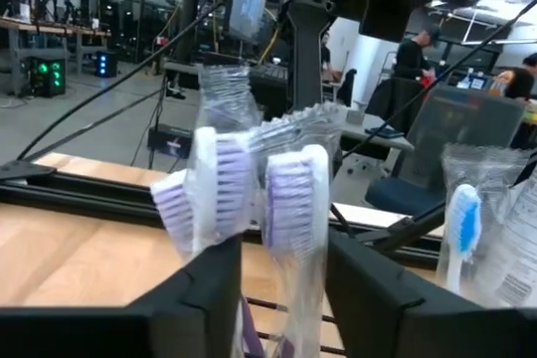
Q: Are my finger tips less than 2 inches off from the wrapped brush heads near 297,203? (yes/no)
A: Yes.
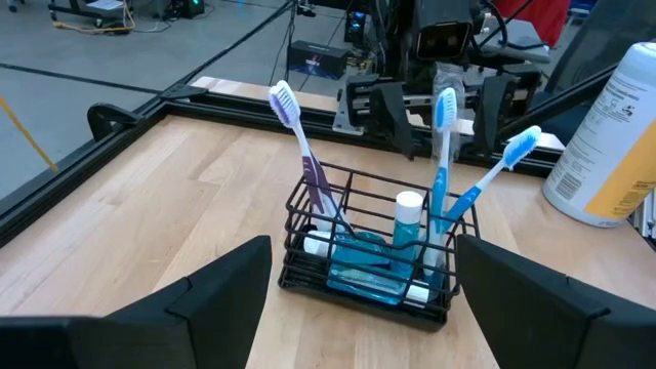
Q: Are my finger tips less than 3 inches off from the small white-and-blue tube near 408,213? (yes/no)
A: No.
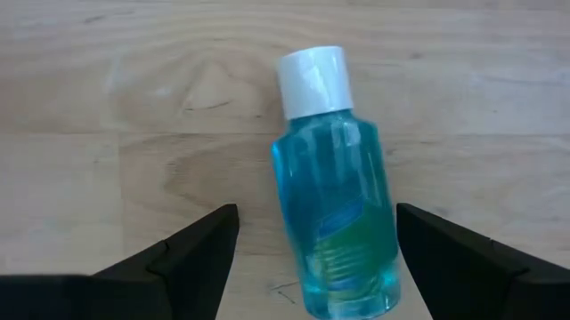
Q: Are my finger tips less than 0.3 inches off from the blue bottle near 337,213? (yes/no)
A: No.
